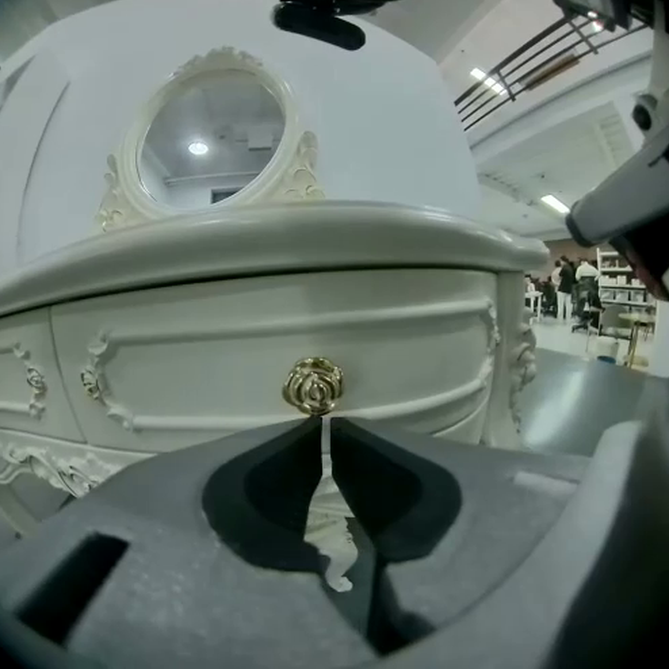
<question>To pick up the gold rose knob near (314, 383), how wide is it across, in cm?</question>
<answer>3.0 centimeters</answer>
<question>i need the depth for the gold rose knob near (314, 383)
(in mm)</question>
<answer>113 millimeters</answer>
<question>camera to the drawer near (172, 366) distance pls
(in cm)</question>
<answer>11.1 centimeters</answer>
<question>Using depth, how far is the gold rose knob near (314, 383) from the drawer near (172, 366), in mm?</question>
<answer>93 millimeters</answer>
